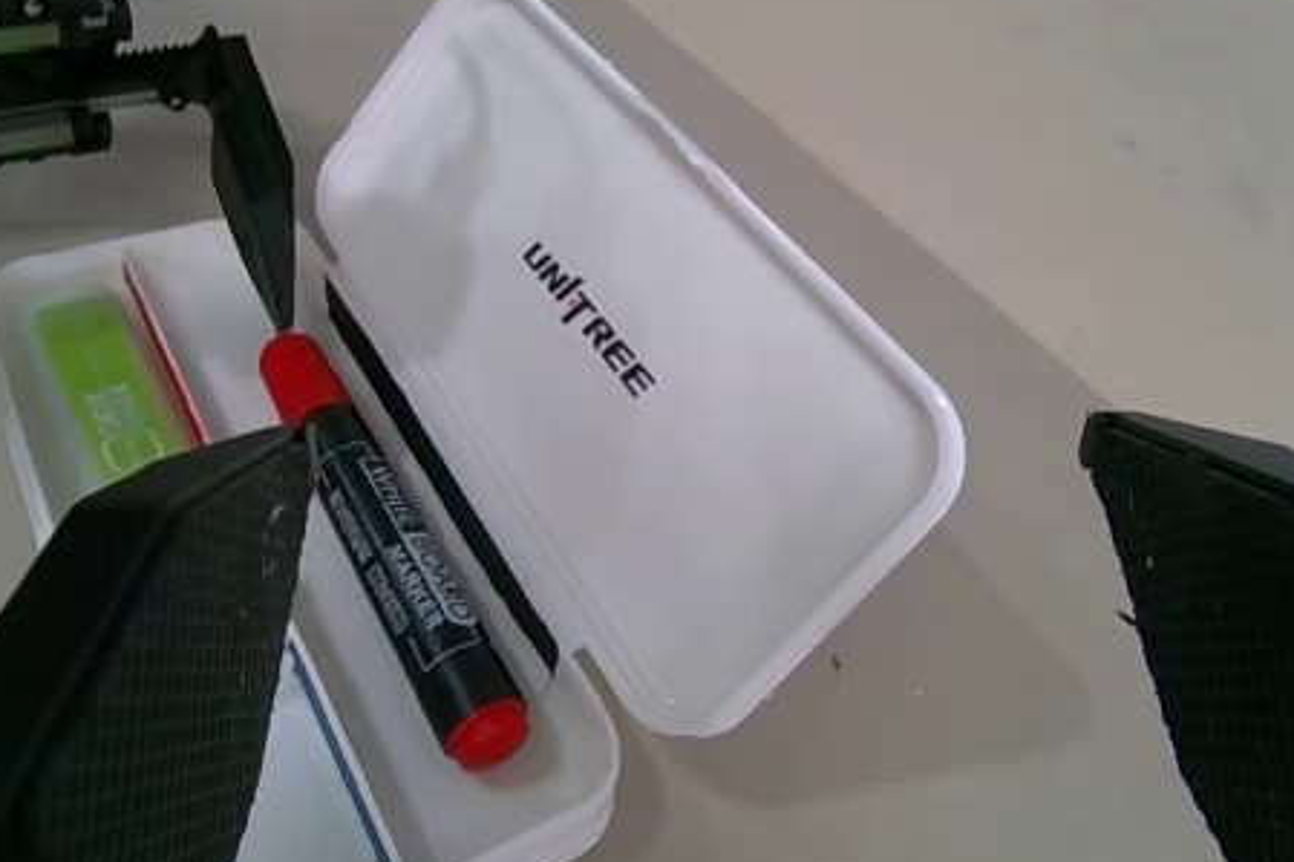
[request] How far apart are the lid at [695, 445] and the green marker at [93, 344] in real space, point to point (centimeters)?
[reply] 15.9 cm or so.
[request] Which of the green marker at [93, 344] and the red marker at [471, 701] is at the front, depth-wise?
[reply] Looks like the red marker.
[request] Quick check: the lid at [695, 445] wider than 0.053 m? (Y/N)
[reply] Y
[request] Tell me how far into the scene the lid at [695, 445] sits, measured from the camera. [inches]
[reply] 9.5 in.
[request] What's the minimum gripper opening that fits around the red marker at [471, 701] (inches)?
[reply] Roughly 0.7 in.
